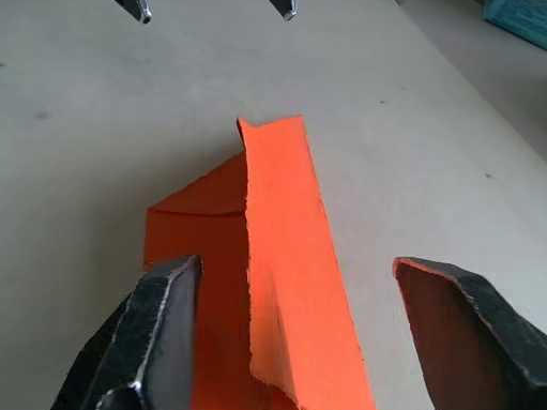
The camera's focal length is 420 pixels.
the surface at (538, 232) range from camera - 19.3 cm
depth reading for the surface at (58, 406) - 5.7 cm
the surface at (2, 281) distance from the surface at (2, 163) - 4.7 cm
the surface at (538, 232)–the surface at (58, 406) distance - 20.5 cm
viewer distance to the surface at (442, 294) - 8.0 cm
